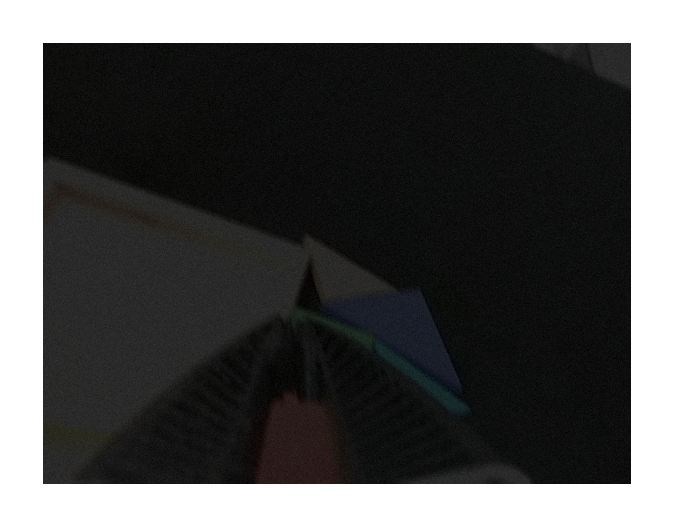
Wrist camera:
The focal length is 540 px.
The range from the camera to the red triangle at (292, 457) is 19.0 cm.
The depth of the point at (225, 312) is 21.8 cm.
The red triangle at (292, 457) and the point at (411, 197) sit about 14.6 cm from each other.
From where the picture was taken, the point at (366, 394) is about 10.1 cm away.
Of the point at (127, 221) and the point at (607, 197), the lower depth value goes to the point at (127, 221).
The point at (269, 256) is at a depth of 23.2 cm.
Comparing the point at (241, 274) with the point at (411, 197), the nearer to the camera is the point at (241, 274).
